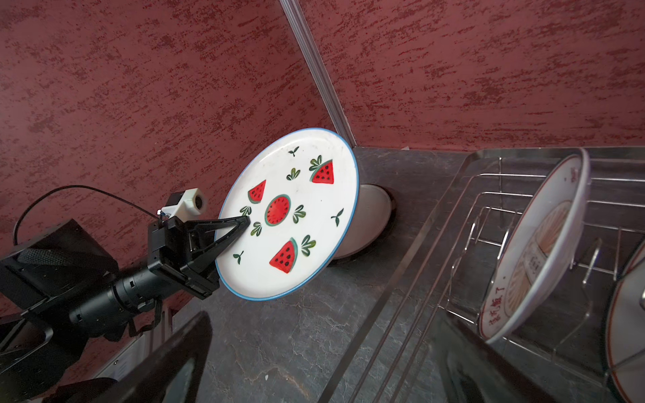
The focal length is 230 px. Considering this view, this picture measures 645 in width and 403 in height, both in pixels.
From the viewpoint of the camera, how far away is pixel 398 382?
0.805 ft

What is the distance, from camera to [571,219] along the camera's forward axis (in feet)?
0.456

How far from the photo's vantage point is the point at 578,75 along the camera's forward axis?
327 mm

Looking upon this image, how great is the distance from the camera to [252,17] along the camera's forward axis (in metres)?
0.592

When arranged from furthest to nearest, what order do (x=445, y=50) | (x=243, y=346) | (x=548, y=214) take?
(x=445, y=50) > (x=243, y=346) > (x=548, y=214)

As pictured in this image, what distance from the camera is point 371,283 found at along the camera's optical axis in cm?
37.6

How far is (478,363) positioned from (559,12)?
45.7 centimetres

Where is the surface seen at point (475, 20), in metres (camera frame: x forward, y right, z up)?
(0.372, 0.258, 0.270)

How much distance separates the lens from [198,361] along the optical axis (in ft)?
0.287

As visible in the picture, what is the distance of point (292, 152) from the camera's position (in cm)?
31.7

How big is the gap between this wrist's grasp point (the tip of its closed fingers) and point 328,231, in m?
0.134

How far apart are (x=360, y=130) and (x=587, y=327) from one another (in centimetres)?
64.7

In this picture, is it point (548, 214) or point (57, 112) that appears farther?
point (57, 112)

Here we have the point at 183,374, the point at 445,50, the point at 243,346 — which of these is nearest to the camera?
the point at 183,374

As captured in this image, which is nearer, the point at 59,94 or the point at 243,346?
the point at 243,346

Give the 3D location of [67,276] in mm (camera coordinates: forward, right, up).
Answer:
(228, -253, -76)

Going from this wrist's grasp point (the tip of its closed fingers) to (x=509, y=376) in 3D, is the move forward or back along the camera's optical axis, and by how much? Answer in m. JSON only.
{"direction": "back", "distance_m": 0.032}

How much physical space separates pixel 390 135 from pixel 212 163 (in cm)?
51.1

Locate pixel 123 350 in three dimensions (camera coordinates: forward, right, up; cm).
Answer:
(55.0, -47.5, -35.2)

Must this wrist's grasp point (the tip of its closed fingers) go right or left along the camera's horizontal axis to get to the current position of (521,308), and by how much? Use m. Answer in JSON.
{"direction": "right", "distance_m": 0.135}

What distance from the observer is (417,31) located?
1.455ft

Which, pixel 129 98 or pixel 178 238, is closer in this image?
pixel 178 238

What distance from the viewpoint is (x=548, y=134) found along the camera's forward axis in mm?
398

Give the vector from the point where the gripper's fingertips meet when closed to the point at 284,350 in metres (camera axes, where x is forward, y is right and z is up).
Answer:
(0.267, -0.053, -0.180)

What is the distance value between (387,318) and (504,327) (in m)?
0.182

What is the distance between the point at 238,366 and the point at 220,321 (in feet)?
0.408

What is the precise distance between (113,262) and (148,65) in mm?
433
